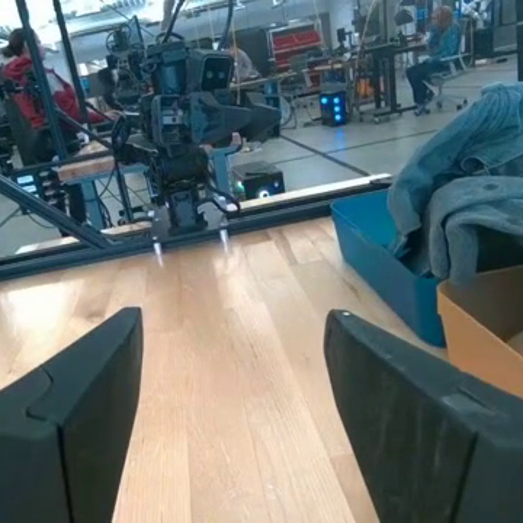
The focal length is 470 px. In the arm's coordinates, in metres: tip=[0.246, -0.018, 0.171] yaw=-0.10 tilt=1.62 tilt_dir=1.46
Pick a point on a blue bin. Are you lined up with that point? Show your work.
Blue bin: at (387, 269)
Spot straight below the gripper: below the picture
Error right in the picture: about 0.148 m
Error up in the picture: about 0.315 m
Picture right, in the arm's axes = (cos(yaw), sin(yaw)) = (cos(-0.10), sin(-0.10)) = (0.995, -0.100)
Picture up, in the arm's axes = (-sin(yaw), cos(yaw)) = (0.100, 0.995)
Move = error right * picture right + error up * picture up = 0.148 * (0.995, -0.100) + 0.315 * (0.100, 0.995) = (0.179, 0.299) m
New position = tip + move = (0.246, -0.018) + (0.179, 0.299) = (0.425, 0.281) m
Distance to move = sqrt(0.179^2 + 0.299^2) = 0.348 m
Lined up (within 0.02 m)? 0.348 >= 0.02, so no
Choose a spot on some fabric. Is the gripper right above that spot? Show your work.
Fabric: at (512, 182)
Spot straight below the gripper: below the picture
Error right in the picture: about 0.211 m
Error up in the picture: about 0.233 m
Picture right, in the arm's axes = (cos(yaw), sin(yaw)) = (cos(-0.10), sin(-0.10)) = (0.995, -0.100)
Picture up, in the arm's axes = (-sin(yaw), cos(yaw)) = (0.100, 0.995)
Move = error right * picture right + error up * picture up = 0.211 * (0.995, -0.100) + 0.233 * (0.100, 0.995) = (0.233, 0.211) m
New position = tip + move = (0.246, -0.018) + (0.233, 0.211) = (0.479, 0.193) m
Distance to move = sqrt(0.233^2 + 0.211^2) = 0.314 m
Lined up (within 0.02 m)? 0.314 >= 0.02, so no
